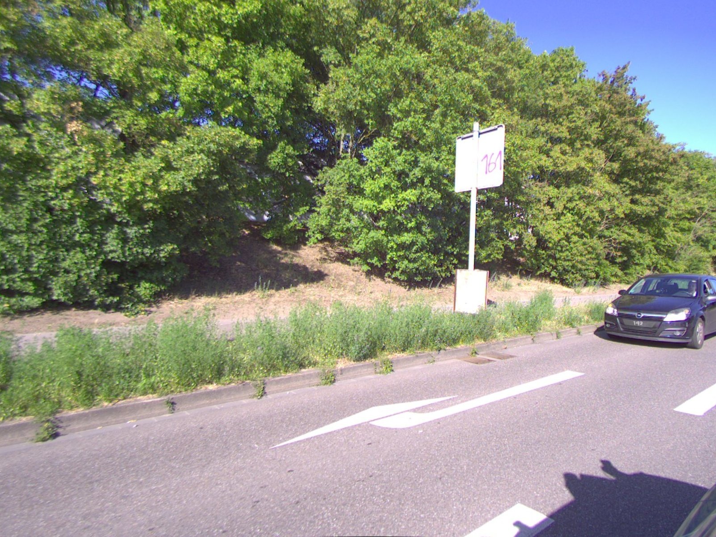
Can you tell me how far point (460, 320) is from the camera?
26.2 feet

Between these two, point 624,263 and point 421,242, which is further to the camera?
point 624,263

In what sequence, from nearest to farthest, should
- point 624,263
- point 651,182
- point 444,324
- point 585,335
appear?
point 444,324 → point 585,335 → point 651,182 → point 624,263

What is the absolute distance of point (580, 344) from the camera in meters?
8.61

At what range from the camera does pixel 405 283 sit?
14.6 m

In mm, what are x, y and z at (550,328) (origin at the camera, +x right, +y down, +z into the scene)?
(4252, 1267, 9535)

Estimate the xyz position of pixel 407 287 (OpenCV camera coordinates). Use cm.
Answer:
(169, 59, 1429)

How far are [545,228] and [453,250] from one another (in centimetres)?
553

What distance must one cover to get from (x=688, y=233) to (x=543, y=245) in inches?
691

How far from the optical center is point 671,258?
31.6 metres

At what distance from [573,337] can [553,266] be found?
36.0 ft

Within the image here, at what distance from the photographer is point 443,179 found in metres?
12.6

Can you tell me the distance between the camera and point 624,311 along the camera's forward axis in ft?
29.7

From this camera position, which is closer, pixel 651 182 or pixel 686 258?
pixel 651 182

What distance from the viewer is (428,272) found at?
53.3 feet

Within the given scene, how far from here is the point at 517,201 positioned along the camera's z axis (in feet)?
58.5

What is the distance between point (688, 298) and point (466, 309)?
4.68 metres

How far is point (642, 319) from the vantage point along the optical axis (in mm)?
8726

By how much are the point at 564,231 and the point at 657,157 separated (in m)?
7.70

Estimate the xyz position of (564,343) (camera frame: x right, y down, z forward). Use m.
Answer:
(4.18, 1.45, 8.72)

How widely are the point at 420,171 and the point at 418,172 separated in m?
0.10

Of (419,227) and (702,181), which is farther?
(702,181)

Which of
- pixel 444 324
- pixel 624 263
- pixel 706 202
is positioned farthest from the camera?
pixel 706 202
